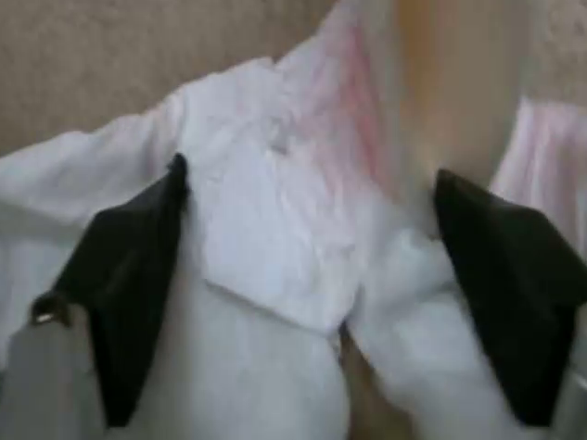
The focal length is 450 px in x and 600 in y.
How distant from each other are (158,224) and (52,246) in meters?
0.038

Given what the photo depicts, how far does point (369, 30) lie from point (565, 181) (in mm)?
69

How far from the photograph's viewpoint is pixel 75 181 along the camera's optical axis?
0.131 meters

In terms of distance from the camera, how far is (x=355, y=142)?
136 millimetres

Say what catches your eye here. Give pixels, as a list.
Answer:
- white tissue (273, 230)

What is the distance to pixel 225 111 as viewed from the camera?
13.7 centimetres

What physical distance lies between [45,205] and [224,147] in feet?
0.175

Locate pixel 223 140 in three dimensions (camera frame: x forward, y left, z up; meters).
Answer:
(0.135, 0.021, 0.018)

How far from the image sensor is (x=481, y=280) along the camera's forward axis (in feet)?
0.344

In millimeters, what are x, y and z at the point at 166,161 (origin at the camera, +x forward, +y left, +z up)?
(134, 38, 13)

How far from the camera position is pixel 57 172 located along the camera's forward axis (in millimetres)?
130

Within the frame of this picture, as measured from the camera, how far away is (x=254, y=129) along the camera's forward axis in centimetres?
13.5

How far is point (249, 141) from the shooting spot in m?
0.134

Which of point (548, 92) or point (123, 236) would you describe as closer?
point (123, 236)

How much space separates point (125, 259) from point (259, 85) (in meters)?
0.064

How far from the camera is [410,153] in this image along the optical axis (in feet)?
0.453

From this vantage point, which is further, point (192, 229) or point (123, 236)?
point (192, 229)
